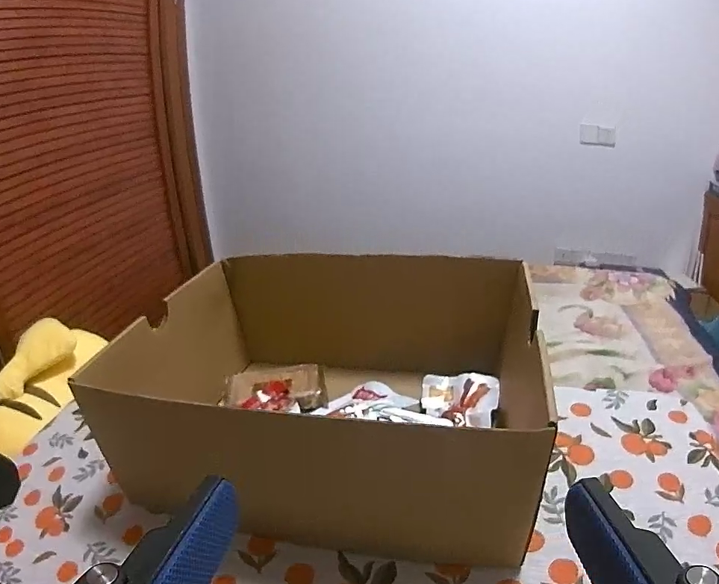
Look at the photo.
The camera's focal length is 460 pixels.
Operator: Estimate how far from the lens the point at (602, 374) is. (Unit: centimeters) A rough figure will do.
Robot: Close to 87 centimeters.
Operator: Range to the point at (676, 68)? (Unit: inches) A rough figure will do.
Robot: Somewhere near 62 inches.
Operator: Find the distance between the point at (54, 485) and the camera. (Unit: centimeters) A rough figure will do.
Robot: 34 centimeters, roughly.
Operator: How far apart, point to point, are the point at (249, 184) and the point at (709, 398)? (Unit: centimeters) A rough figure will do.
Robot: About 219 centimeters, straight-line.
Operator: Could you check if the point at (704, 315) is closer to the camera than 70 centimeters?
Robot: no
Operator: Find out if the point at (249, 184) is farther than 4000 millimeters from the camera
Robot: no
